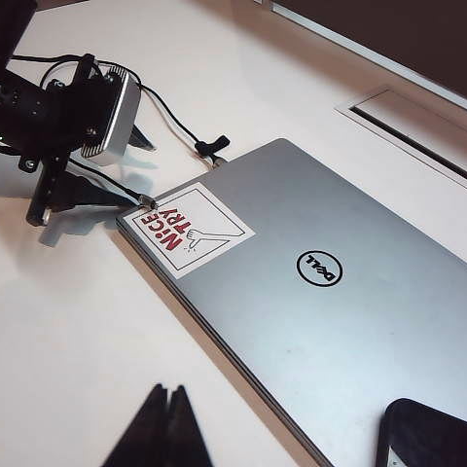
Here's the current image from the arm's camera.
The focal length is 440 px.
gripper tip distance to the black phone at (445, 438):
268 mm
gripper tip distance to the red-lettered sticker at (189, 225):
328 mm
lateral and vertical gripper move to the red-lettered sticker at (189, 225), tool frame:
20 mm to the left, 132 mm down
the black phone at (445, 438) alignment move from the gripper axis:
157 mm to the right, 183 mm down
